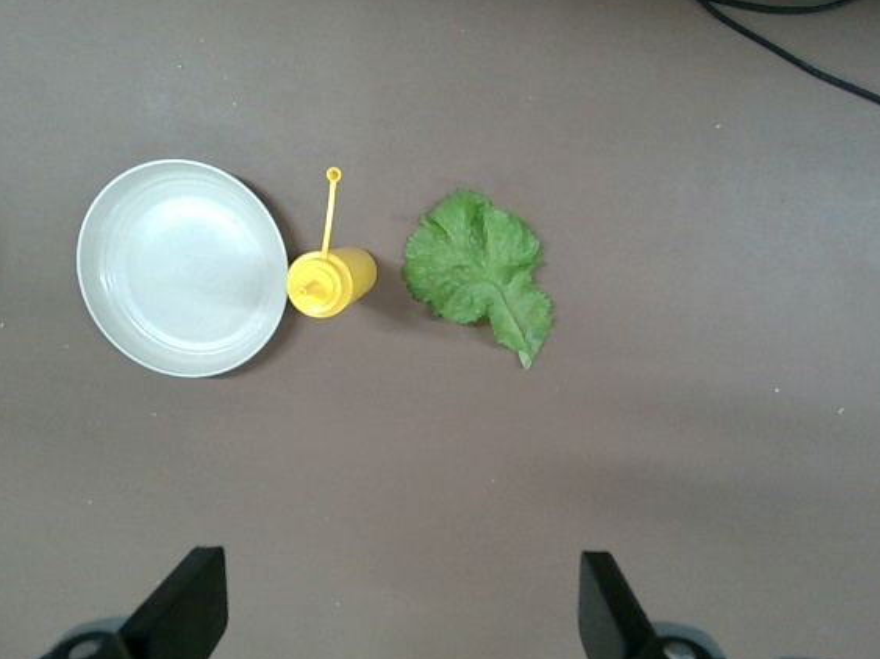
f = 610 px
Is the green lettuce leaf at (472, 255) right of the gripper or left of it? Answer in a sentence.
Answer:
To grasp the green lettuce leaf at (472, 255), the jaws have to slide right.
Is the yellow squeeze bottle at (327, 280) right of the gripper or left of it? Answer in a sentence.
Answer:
To grasp the yellow squeeze bottle at (327, 280), the jaws have to slide left.
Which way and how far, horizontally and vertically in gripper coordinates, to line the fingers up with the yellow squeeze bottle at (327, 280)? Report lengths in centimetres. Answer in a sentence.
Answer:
To center the yellow squeeze bottle at (327, 280) on the tool axis, the gripper moves 7.0 centimetres left and 7.4 centimetres up.
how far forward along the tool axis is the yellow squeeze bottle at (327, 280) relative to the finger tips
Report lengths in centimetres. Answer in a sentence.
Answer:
Projected onto the approach axis, the distance from the fingertips to the yellow squeeze bottle at (327, 280) comes to 26.5 centimetres.
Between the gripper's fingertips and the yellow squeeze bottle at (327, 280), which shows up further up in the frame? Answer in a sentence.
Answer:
In the frame, the yellow squeeze bottle at (327, 280) appears further up.
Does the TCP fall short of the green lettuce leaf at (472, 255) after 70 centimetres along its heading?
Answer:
no
